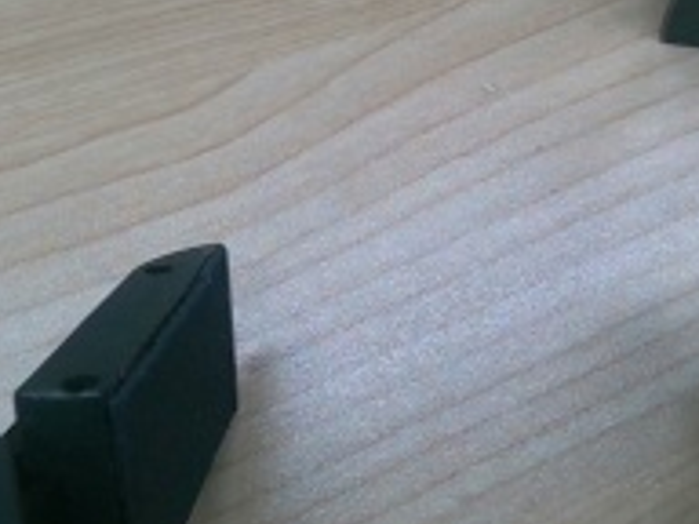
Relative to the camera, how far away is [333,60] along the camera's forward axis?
13.9 centimetres

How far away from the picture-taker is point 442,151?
12.9cm

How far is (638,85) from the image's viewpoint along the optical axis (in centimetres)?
13.3

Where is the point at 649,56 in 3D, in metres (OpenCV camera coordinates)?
(0.053, -0.036, 0.136)

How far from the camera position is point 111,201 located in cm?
12.8

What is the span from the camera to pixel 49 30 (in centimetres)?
14.5

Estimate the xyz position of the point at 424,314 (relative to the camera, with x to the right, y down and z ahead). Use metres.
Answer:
(0.011, 0.008, 0.115)

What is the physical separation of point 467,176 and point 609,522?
56 millimetres

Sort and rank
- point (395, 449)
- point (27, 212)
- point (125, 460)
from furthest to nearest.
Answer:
point (27, 212) → point (395, 449) → point (125, 460)

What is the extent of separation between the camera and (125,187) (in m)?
0.13

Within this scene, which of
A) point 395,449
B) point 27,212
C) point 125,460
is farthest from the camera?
point 27,212

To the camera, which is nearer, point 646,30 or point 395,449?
point 395,449

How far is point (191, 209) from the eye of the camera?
126mm

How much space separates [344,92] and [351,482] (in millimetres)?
66

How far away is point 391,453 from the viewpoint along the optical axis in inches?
4.19

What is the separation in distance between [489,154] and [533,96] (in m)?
0.01

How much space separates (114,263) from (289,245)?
0.03 metres

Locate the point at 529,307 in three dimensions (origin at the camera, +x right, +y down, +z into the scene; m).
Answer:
(0.027, 0.007, 0.115)

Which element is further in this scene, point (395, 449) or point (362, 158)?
point (362, 158)

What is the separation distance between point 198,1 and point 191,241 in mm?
51

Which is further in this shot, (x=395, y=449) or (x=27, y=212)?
(x=27, y=212)

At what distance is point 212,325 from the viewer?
88 mm
